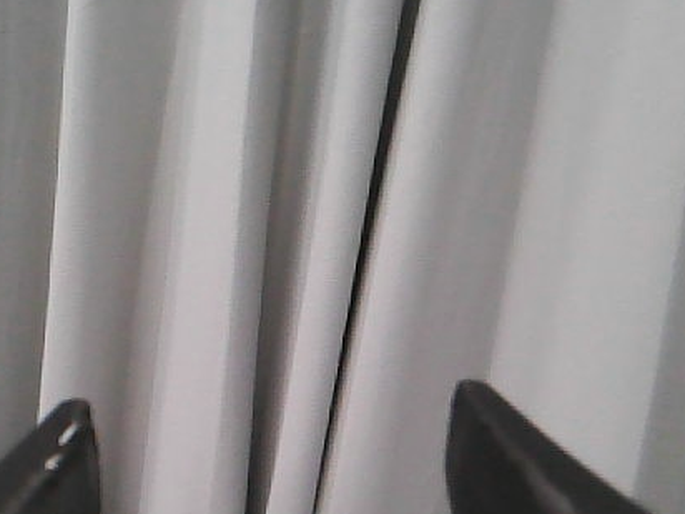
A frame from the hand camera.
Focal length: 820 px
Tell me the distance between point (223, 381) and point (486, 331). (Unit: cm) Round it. Going straight from point (223, 381) to point (486, 331) covers 22 centimeters.
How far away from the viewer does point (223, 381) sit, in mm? Point (223, 381) lies at roughly 648 millimeters from the camera.
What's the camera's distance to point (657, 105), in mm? In this image, the depth of point (657, 105) is roughly 592 millimeters.
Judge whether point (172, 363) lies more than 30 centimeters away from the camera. yes
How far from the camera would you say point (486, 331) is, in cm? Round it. The distance between the lens and point (486, 331) is 68 centimeters.
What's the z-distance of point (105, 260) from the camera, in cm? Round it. Point (105, 260) sits 66 centimeters from the camera.
